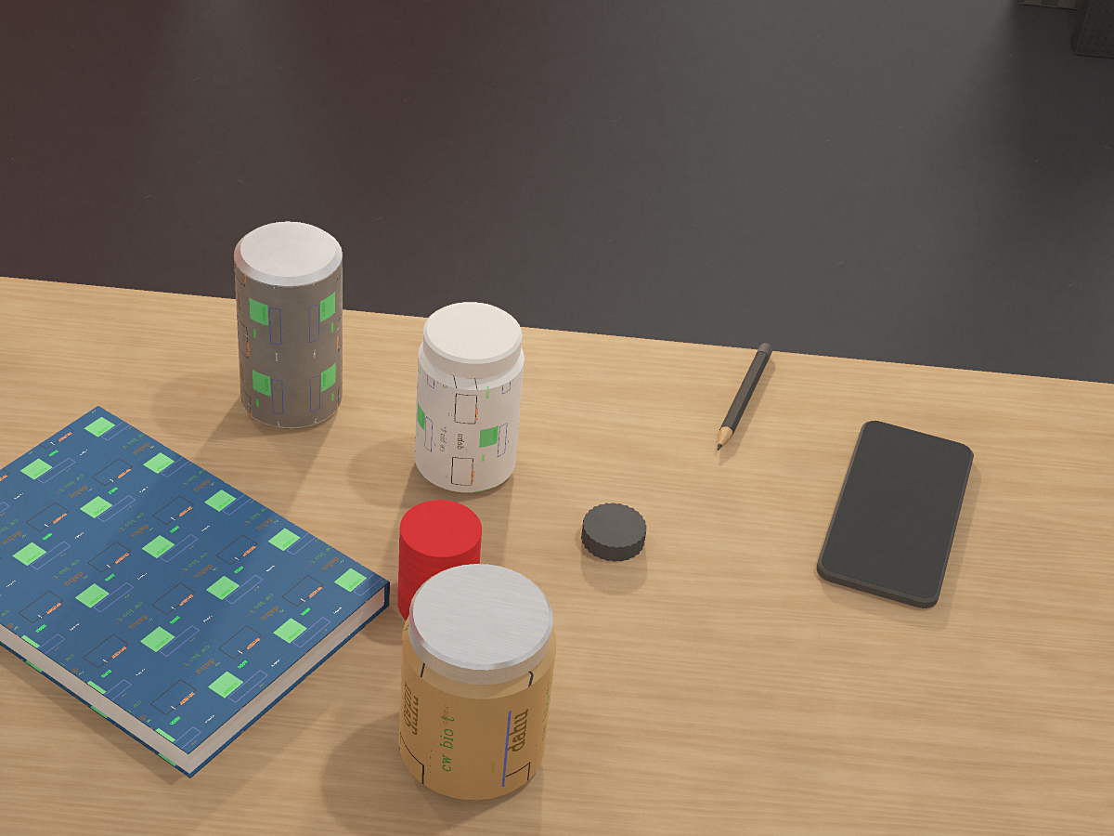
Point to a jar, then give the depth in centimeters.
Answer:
(469, 397), 108.1 centimeters

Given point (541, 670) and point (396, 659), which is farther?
point (396, 659)

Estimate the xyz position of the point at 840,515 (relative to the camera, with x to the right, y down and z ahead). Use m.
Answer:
(0.178, 0.061, 1.139)

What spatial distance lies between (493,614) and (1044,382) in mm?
529

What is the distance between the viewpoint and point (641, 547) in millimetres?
1112

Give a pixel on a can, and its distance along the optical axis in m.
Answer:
(290, 324), 1.113 m

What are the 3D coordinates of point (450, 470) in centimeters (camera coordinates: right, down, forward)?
(-6.6, 3.2, 112.1)

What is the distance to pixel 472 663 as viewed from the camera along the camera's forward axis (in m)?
0.89

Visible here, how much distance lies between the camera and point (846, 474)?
117.1cm

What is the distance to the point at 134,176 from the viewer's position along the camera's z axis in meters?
2.92

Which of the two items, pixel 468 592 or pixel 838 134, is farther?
pixel 838 134

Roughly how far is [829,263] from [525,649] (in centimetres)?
206.1

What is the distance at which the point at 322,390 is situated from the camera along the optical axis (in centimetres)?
115.9

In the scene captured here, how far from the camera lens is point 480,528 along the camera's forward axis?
102.9 cm

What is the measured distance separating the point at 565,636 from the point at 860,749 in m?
0.18

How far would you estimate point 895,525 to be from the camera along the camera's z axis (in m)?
1.14

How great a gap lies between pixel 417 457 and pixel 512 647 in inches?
10.38

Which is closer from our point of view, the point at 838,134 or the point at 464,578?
the point at 464,578

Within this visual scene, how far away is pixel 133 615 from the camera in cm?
101.4
